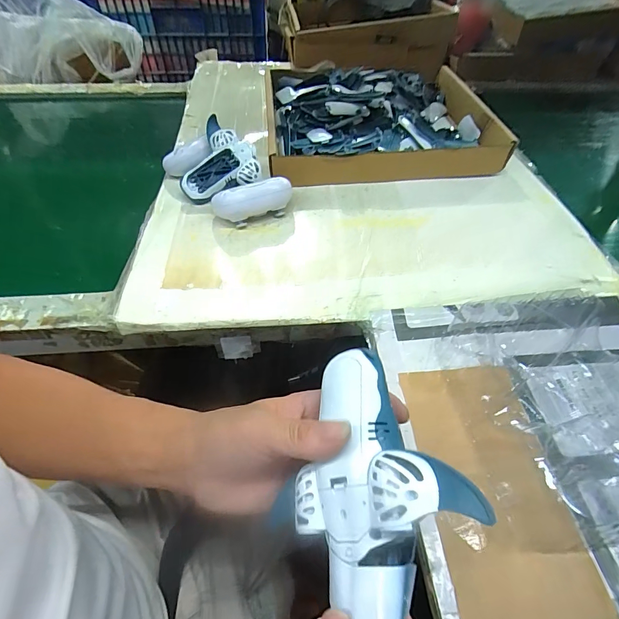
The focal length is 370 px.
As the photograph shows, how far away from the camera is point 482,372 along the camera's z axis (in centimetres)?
38.0

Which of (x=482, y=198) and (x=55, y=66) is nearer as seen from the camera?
(x=482, y=198)

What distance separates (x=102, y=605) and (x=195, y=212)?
18.06 inches

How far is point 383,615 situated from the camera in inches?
7.62

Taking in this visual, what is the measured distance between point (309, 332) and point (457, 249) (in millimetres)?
230

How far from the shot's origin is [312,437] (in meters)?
0.221

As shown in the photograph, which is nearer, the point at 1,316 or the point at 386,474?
the point at 386,474

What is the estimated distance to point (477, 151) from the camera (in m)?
0.571

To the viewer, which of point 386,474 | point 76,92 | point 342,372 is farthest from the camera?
point 76,92

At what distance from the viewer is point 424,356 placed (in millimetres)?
395

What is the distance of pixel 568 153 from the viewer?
70.1 centimetres

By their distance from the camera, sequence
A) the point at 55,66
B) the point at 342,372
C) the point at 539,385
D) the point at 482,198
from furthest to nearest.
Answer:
the point at 55,66
the point at 482,198
the point at 539,385
the point at 342,372

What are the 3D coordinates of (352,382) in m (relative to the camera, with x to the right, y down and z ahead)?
(0.029, 0.048, 0.248)

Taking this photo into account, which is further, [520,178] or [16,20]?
[16,20]

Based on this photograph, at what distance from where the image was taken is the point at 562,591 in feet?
0.897

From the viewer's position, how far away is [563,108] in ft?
2.652

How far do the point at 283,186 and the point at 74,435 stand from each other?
37.3 centimetres

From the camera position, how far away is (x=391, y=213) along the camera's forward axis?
1.803 ft

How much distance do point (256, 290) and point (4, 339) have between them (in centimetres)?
28.6

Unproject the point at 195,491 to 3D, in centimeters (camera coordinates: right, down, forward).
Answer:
(-7.9, 12.6, 26.4)

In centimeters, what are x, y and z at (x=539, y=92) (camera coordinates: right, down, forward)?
(53.5, -50.3, 85.6)

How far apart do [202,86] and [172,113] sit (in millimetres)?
89

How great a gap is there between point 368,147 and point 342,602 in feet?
1.863
